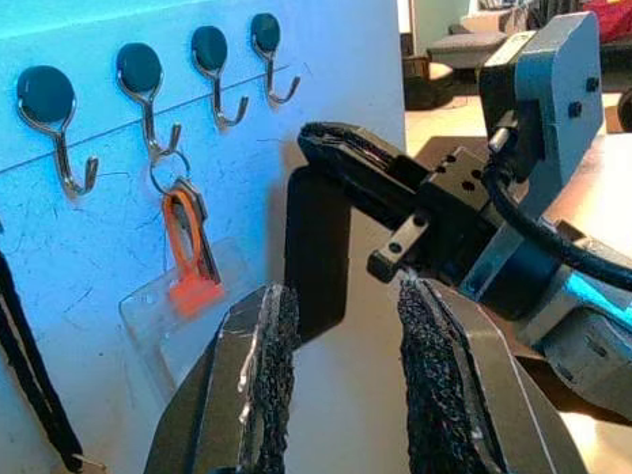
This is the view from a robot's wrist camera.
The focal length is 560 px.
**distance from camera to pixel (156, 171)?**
22.8 centimetres

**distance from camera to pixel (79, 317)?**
20.4 centimetres

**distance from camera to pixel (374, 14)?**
37.4 centimetres

